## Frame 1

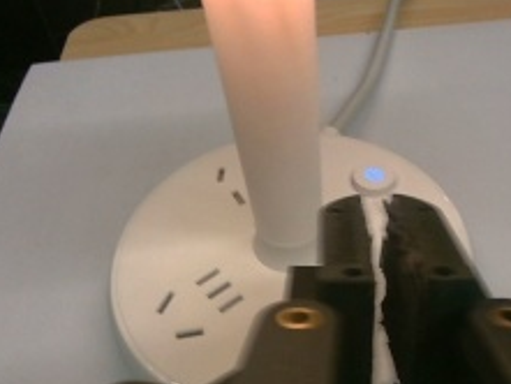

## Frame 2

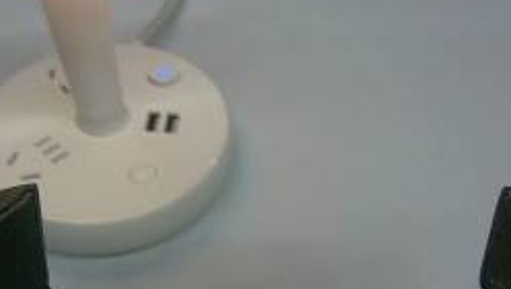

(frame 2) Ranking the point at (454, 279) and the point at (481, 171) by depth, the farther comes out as the point at (481, 171).
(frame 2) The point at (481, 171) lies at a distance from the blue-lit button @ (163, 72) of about 17 centimetres.
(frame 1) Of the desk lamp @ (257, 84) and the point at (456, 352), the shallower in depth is the point at (456, 352).
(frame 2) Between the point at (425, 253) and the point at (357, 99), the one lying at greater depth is the point at (357, 99).
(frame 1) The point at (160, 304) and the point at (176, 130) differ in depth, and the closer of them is the point at (160, 304).
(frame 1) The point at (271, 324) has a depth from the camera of 7 centimetres.
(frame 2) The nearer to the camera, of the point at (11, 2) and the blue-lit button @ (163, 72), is the blue-lit button @ (163, 72).
